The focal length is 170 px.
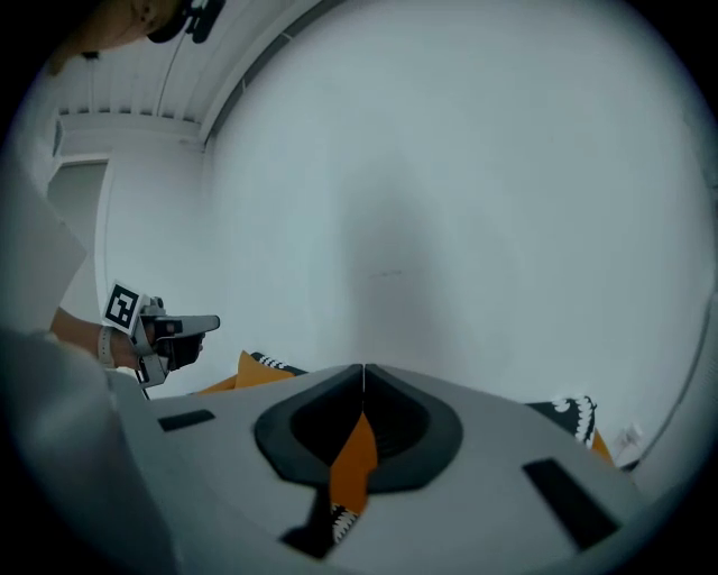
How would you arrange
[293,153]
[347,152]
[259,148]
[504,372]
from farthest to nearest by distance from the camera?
[259,148], [293,153], [347,152], [504,372]

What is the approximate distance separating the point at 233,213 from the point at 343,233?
2.887 feet

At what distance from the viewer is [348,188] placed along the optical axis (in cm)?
45.6

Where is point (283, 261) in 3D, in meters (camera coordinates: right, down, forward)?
(-0.321, -0.094, 0.654)

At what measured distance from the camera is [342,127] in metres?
0.43

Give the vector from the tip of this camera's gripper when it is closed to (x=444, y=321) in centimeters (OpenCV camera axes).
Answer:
(20.5, 3.7, 27.2)

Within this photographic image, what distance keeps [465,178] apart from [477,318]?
12.36 inches

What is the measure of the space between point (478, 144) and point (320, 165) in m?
0.47

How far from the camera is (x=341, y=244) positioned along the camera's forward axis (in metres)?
0.50

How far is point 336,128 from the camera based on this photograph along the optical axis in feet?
1.45

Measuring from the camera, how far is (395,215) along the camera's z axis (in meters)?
0.40

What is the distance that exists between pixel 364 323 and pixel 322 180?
1.568ft

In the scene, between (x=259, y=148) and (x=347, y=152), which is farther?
(x=259, y=148)

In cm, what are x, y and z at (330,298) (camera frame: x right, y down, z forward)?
(-10.4, 4.6, 55.3)

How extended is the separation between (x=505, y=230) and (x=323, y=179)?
52.6 centimetres

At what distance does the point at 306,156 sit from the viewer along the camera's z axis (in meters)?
0.52

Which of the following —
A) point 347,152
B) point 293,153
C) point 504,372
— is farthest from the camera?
point 293,153

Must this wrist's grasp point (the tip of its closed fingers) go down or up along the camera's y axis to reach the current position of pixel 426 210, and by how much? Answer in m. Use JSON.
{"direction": "up", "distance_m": 0.223}

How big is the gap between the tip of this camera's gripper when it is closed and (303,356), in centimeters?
66.2

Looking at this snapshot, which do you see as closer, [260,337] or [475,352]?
[475,352]

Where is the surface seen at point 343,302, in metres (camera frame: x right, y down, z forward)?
(-0.057, 0.058, 0.527)

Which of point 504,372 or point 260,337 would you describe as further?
point 260,337

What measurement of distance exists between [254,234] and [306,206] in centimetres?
40.5

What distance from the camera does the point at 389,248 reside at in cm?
42.3

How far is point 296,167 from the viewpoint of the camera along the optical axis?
550mm

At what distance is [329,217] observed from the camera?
0.51 metres

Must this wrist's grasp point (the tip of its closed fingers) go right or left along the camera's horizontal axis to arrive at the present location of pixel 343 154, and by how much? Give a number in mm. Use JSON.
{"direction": "left", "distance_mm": 48}
